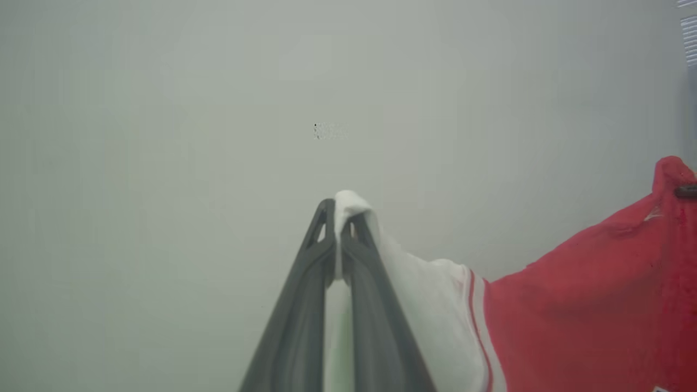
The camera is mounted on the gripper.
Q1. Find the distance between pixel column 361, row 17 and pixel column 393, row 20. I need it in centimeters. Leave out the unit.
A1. 6.4

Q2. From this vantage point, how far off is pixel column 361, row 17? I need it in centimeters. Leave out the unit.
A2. 52.3

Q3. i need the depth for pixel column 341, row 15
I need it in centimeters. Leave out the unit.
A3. 51.9

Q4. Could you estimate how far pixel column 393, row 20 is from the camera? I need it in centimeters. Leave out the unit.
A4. 52.8

